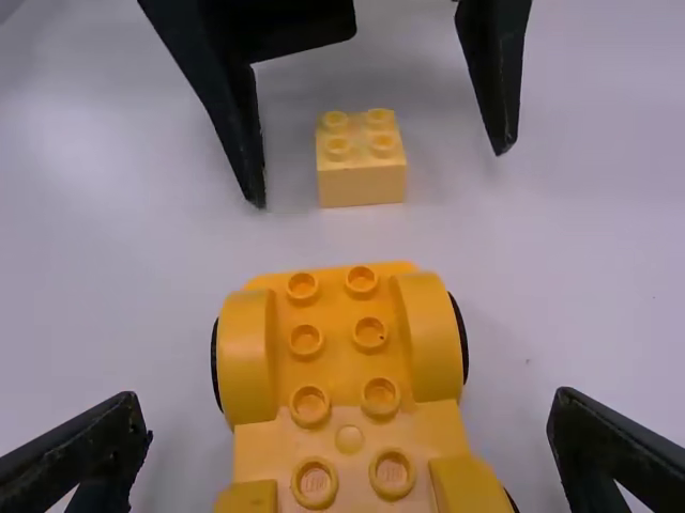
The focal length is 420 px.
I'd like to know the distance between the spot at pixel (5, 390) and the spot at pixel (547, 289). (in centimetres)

16.9 cm

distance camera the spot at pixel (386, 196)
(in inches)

6.2 in

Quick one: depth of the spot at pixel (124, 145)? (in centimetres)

19.3 cm

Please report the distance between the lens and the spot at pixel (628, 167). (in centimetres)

16.9 cm

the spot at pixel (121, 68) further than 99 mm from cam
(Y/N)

Y

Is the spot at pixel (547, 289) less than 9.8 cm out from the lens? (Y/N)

N

